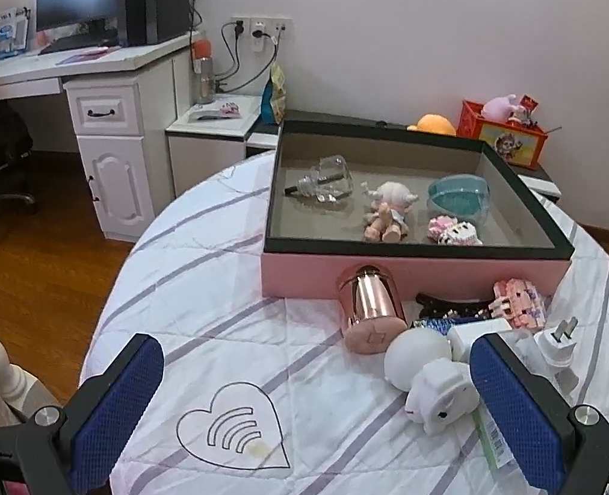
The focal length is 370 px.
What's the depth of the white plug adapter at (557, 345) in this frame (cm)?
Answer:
20.5
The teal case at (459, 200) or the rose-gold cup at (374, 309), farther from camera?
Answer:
teal case
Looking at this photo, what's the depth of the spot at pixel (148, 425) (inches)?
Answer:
7.9
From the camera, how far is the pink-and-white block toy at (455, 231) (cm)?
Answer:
33.2
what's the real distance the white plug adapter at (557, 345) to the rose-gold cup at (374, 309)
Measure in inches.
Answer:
5.3
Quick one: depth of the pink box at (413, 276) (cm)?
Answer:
28.6
